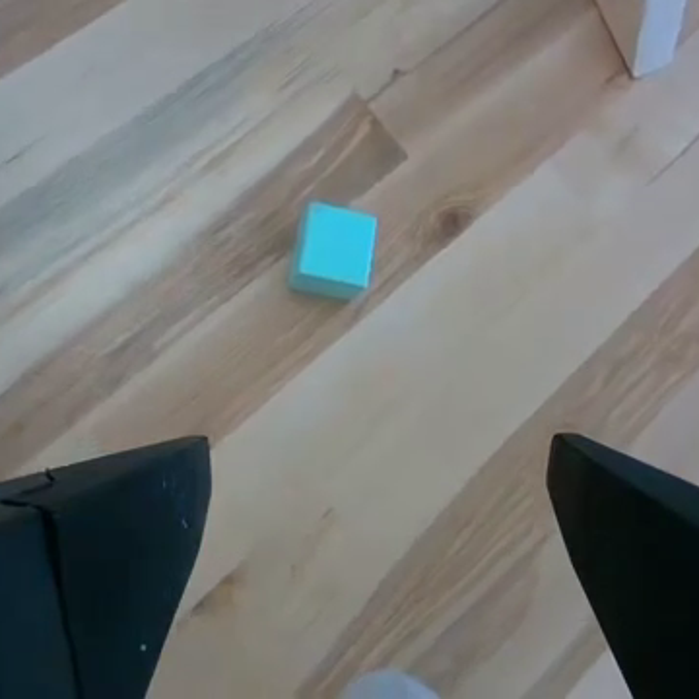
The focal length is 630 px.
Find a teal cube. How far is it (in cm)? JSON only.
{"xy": [331, 270], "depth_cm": 25.4}
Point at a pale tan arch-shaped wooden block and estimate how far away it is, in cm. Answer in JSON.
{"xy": [647, 28], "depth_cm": 31.9}
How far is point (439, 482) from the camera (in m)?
0.29
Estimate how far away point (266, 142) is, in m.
0.29
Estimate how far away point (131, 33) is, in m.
0.28
